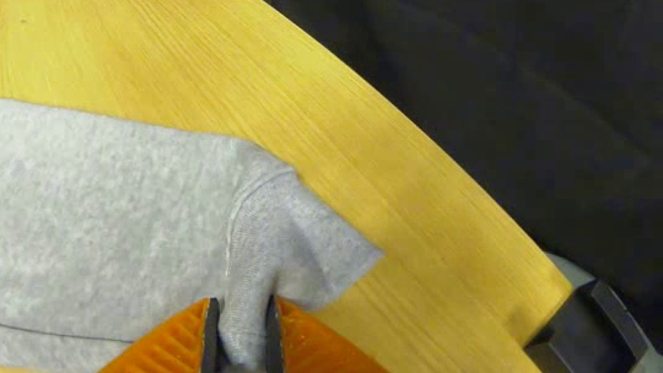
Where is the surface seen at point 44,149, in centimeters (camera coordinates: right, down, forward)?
(-16.8, -2.1, 18.8)

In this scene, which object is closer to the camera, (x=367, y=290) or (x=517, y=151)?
(x=367, y=290)

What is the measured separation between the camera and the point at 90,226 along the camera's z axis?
170 millimetres

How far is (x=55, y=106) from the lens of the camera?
0.692 feet

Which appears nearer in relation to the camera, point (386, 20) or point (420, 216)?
point (420, 216)

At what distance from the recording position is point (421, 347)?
0.166 meters

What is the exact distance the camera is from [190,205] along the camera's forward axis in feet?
0.605

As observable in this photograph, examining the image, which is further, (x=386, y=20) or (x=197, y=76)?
(x=386, y=20)

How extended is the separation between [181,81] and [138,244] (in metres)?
0.132

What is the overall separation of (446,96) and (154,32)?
579mm

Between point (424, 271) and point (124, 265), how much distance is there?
0.143 metres

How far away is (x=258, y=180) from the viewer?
191 mm

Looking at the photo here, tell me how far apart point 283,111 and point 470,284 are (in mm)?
156

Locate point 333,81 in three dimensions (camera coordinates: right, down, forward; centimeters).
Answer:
(0.3, -7.8, 25.5)

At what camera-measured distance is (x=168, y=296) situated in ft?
0.524

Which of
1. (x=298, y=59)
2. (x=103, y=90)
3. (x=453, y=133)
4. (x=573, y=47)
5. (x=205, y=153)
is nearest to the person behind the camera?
(x=205, y=153)

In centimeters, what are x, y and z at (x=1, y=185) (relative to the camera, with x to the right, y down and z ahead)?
(-18.7, 0.6, 17.0)

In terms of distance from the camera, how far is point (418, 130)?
9.37 inches

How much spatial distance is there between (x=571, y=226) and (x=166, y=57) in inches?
32.01

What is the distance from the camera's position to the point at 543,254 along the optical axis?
20.2cm

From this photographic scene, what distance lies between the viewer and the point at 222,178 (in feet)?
0.636

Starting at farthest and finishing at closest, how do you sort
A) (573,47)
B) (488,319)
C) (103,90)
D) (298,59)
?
(573,47) > (298,59) > (103,90) > (488,319)

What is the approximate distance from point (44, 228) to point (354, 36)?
0.715m
